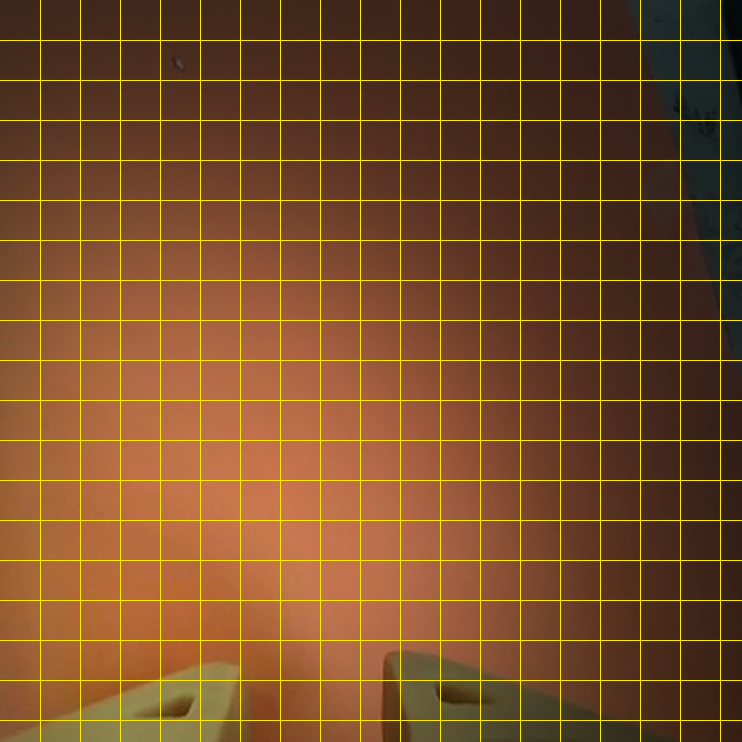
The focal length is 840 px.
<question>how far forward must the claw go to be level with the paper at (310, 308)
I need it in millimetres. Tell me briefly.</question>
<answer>About 45mm.</answer>
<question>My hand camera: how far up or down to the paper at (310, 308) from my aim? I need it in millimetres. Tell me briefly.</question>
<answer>28mm up.</answer>
